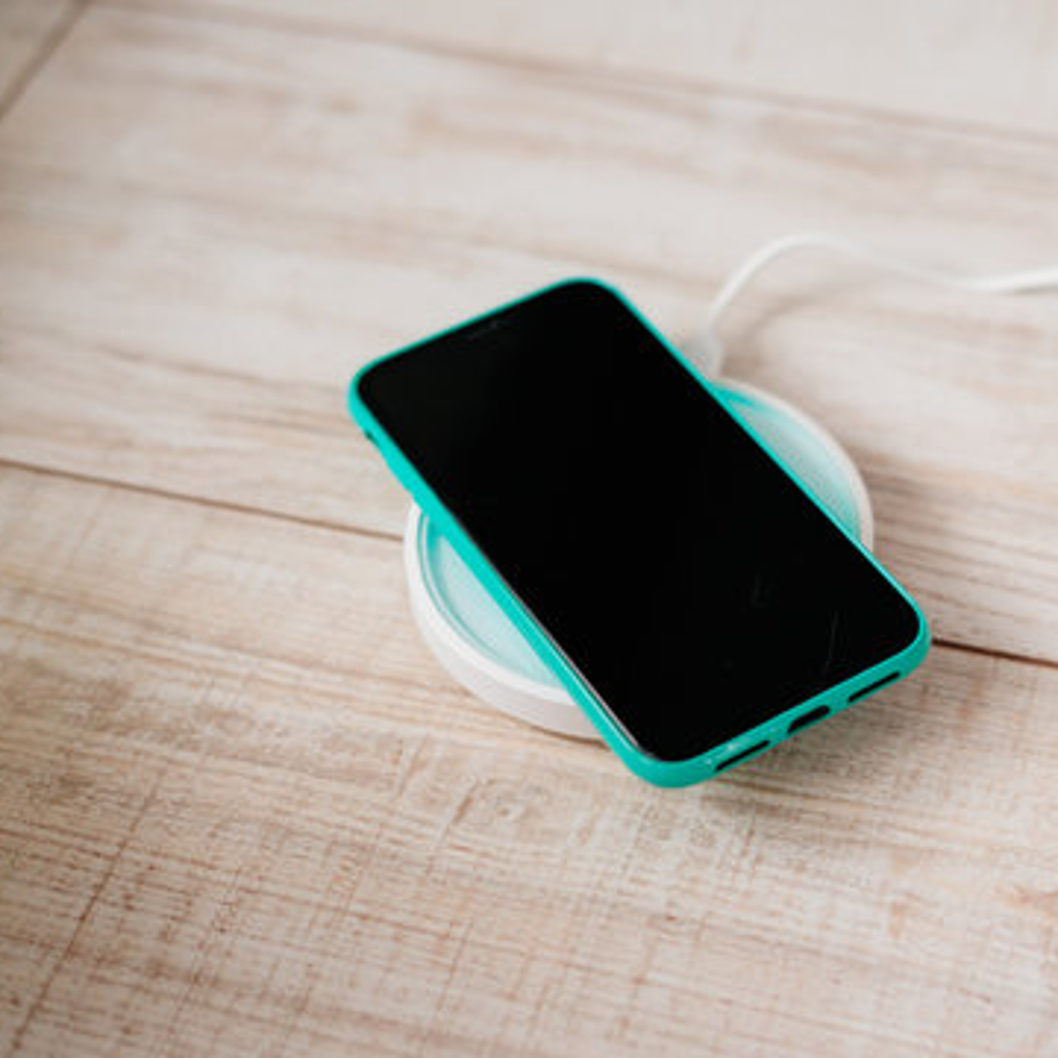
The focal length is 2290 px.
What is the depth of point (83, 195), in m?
0.714
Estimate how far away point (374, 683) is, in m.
0.596
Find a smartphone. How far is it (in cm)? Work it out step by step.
Position in the image: (639, 533)
Endpoints: (427, 339), (839, 709)
Span in the image = sqrt((839 - 427)^2 + (709 - 339)^2) = 554 px
Actual span: about 13.9 cm
Depth = focal length * actual span / span in the image = 2290 * 13.9 / 554 = 57.5 cm
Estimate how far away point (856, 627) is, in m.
0.556
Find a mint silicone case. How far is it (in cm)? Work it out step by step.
Position in the image: (548, 645)
Endpoints: (354, 380), (824, 715)
Span in the image = sqrt((824 - 354)^2 + (715 - 380)^2) = 577 px
Actual span: about 13.6 cm
Depth = focal length * actual span / span in the image = 2290 * 13.6 / 577 = 54.0 cm
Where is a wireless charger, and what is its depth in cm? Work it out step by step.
Position in the image: (512, 653)
Endpoints: (436, 653), (836, 442)
Span in the image = sqrt((836 - 436)^2 + (653 - 442)^2) = 452 px
Actual span: about 11.6 cm
Depth = focal length * actual span / span in the image = 2290 * 11.6 / 452 = 58.8 cm
